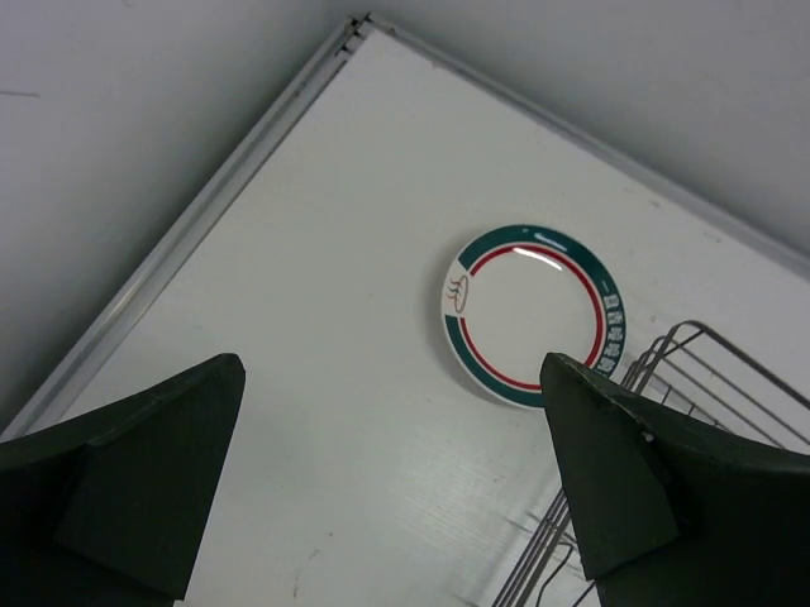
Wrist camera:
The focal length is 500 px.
- the teal-and-red-rimmed plate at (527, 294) separation from fingertips: 40.3 centimetres.
